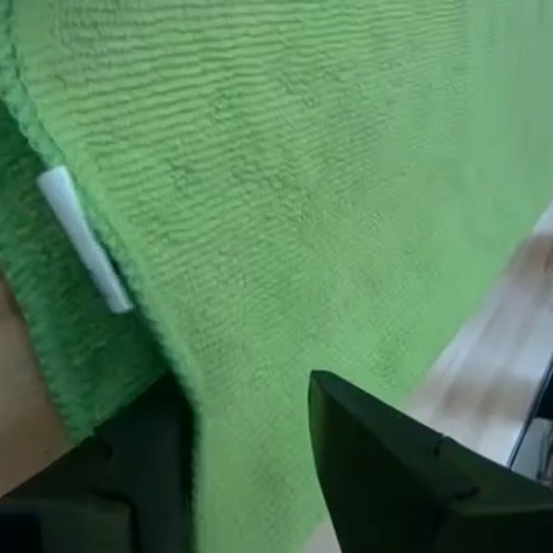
<question>Which side of centre would the white tag at (54,180) appear on in a copy of this photo wrongly mirrored left-to-right once, left or right?</question>
<answer>right</answer>
<question>If the white tag at (54,180) were pushed sideways toward the image's nearest edge, would it go right or left?</question>
<answer>left</answer>
